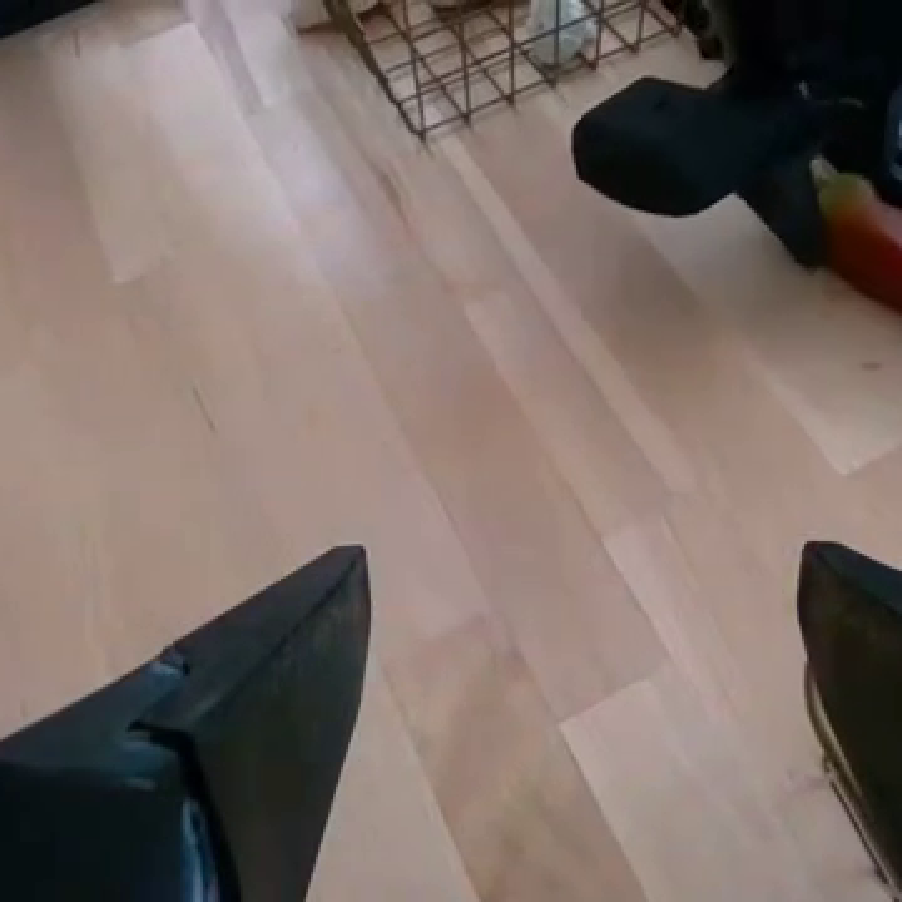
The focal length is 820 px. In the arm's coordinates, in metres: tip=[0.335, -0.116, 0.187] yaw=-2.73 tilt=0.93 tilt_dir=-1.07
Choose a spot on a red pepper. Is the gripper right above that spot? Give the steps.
Red pepper: at (898, 254)
Spot straight below the gripper: (598, 806)
Error right in the picture ≈ 0.133 m
Error up in the picture ≈ 0.198 m
Picture right, in the arm's axes = (cos(yaw), sin(yaw)) = (cos(-2.73), sin(-2.73)) = (-0.916, -0.400)
Picture up, in the arm's axes = (-sin(yaw), cos(yaw)) = (0.400, -0.916)
Move = error right × picture right + error up × picture up = 0.133 × (-0.916, -0.400) + 0.198 × (0.400, -0.916) = (-0.043, -0.235) m
Goal = tip + move = (0.335, -0.116) + (-0.043, -0.235) = (0.292, -0.351) m
Distance to move = √((-0.043)² + (-0.235)²) = 0.239 m
Lined up (within 0.02 m)? 0.239 ≥ 0.02, so no
